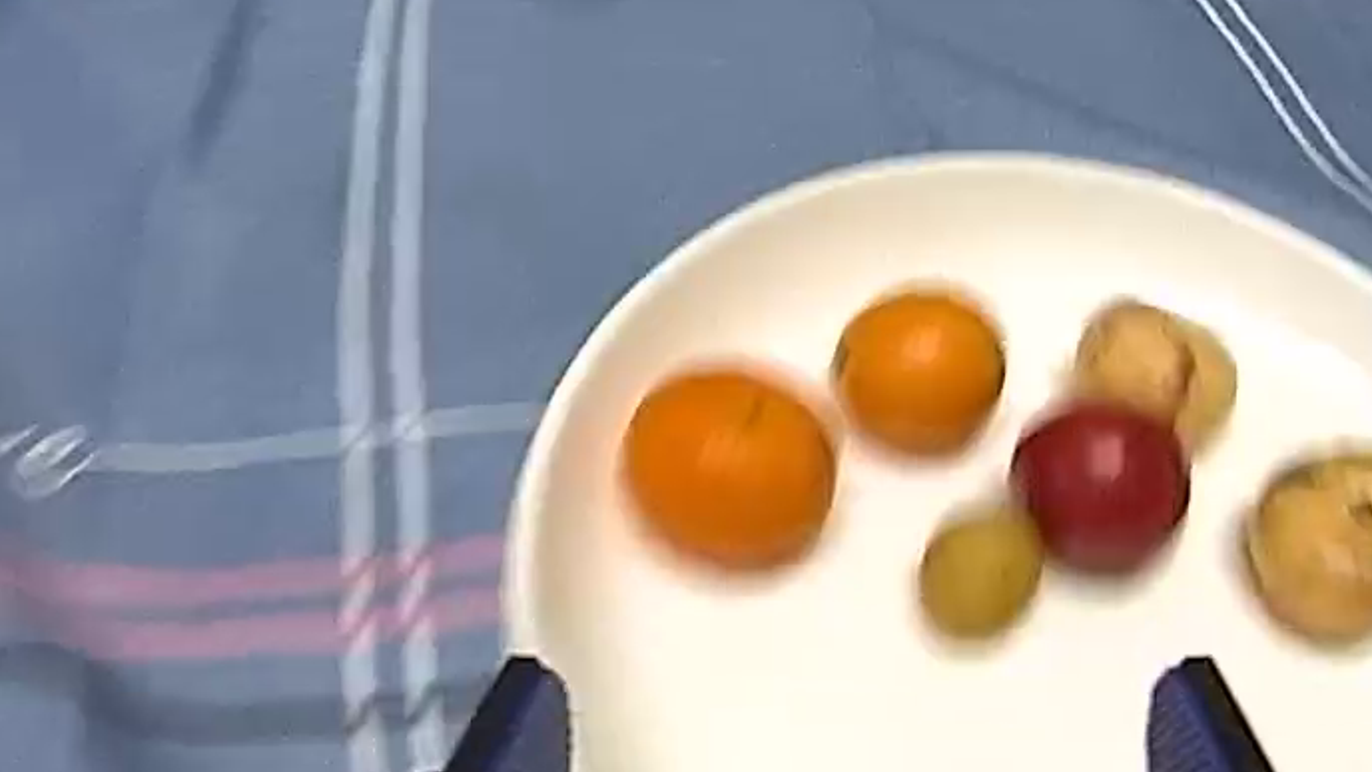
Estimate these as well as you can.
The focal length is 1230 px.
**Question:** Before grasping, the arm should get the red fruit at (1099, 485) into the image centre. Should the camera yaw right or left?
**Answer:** Right.

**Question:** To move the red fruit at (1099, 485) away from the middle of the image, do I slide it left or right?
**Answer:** Right.

